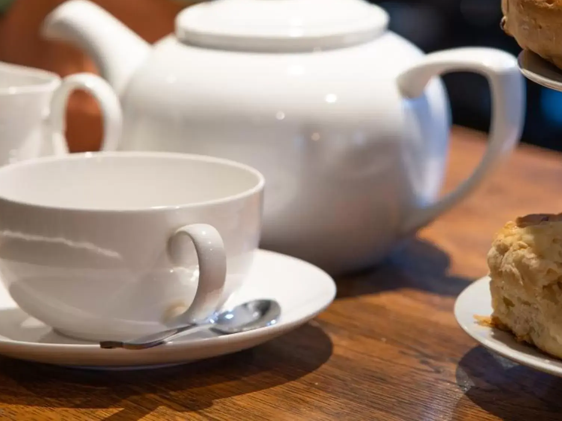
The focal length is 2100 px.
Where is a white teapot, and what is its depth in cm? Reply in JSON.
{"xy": [300, 107], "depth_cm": 86.9}
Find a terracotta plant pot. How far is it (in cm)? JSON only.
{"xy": [20, 24], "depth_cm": 107.6}
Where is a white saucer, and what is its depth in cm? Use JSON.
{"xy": [33, 341], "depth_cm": 78.6}
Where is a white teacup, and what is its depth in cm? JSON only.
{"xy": [123, 237], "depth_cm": 75.1}
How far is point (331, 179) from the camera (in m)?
0.870
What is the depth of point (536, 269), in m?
0.730
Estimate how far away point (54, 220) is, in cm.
75.5
